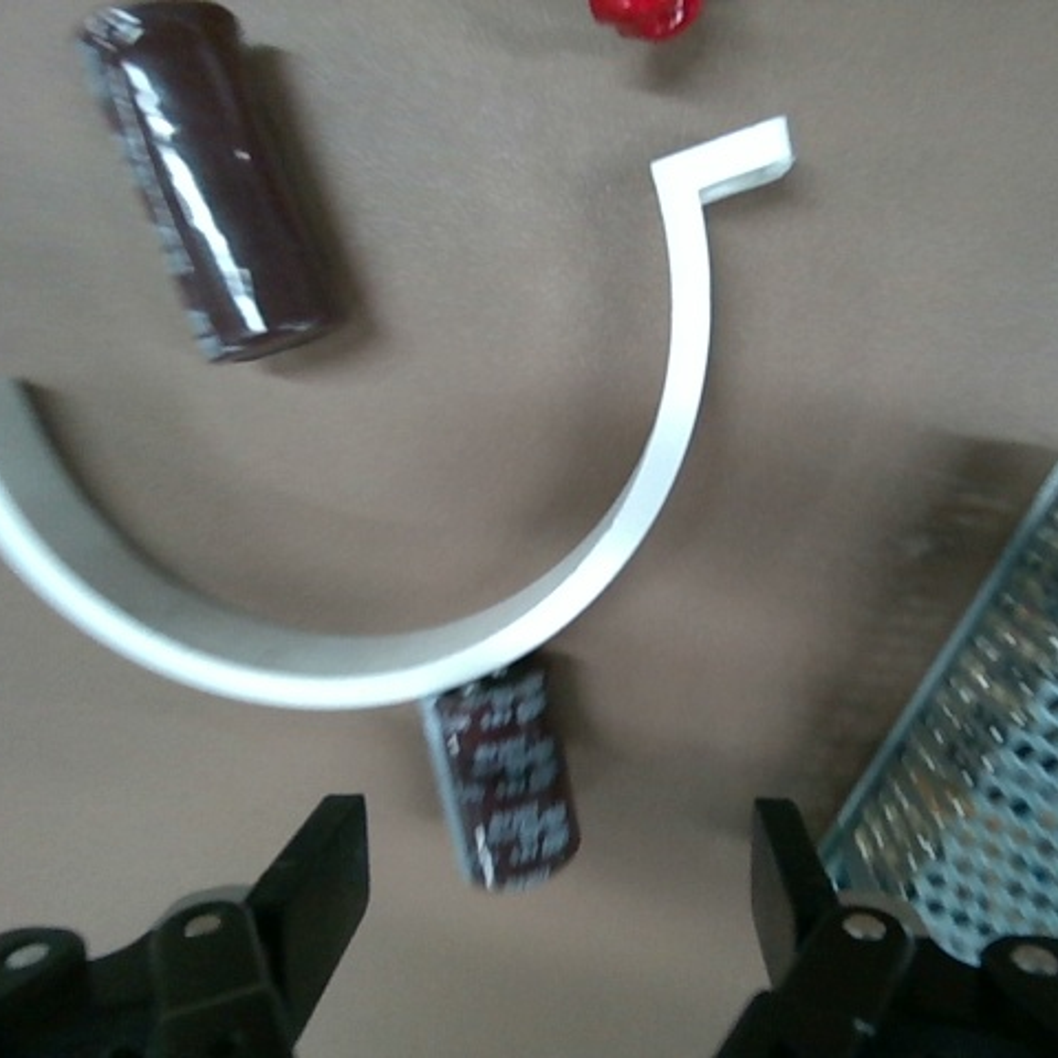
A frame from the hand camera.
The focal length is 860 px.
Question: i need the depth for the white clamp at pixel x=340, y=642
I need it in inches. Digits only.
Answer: 8.0

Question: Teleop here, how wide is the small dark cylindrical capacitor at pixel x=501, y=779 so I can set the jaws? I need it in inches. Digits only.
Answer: 1.1

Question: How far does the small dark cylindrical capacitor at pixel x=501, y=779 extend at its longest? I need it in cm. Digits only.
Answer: 4.8

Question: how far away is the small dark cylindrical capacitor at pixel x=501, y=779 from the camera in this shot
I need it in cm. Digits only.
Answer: 18.6

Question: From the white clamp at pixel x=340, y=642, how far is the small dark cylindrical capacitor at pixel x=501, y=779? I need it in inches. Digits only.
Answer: 2.0

